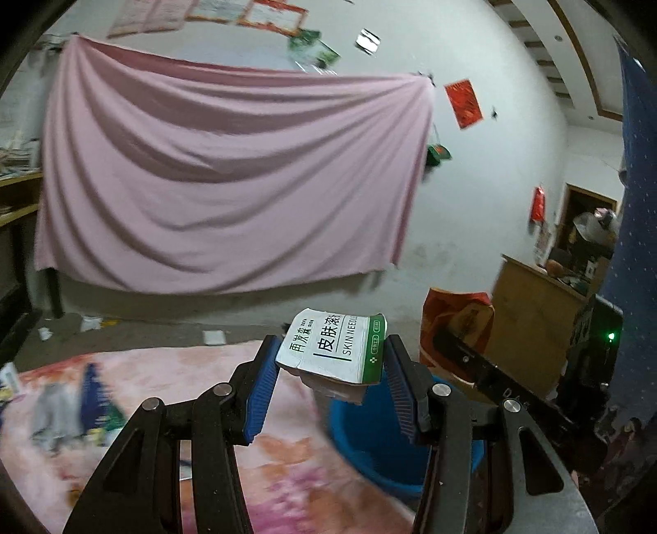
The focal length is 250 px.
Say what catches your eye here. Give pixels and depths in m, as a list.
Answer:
- pink floral cloth [287, 464]: 0.205 m

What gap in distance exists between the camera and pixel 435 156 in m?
1.136

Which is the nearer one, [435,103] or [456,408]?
[456,408]

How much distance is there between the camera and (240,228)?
0.972m

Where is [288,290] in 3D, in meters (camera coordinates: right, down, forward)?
(-0.209, 0.066, 1.250)

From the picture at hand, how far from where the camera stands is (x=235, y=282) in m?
1.013

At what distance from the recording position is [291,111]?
85.5 centimetres

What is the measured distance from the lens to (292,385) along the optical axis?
332mm

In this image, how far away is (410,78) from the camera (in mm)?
979

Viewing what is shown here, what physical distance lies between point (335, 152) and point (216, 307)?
90.8cm

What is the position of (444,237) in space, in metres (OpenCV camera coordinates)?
(0.756, -0.263, 1.539)

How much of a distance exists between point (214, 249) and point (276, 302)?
1.438 ft

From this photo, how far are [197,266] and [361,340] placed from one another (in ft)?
3.194

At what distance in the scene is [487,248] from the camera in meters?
1.802

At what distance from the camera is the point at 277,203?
1.008 m

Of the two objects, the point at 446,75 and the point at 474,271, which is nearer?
the point at 446,75

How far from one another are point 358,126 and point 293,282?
78.7cm

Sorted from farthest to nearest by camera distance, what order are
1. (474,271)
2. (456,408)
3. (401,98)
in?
(474,271)
(401,98)
(456,408)
